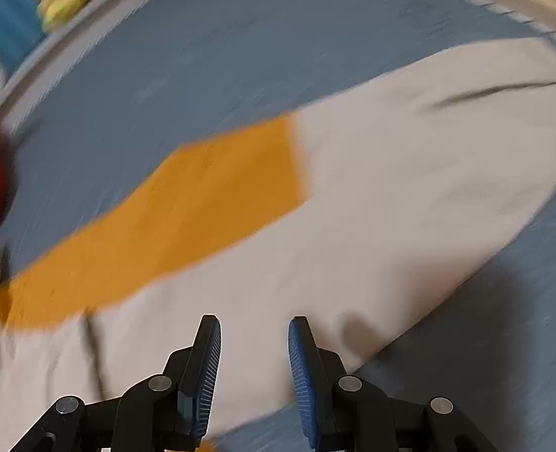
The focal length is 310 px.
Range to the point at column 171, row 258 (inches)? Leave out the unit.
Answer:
9.3
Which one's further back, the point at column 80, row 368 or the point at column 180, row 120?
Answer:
point at column 180, row 120
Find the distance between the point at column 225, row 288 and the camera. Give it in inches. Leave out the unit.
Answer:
8.2
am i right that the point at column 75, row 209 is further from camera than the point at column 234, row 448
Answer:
Yes.
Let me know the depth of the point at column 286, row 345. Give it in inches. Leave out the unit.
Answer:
7.0
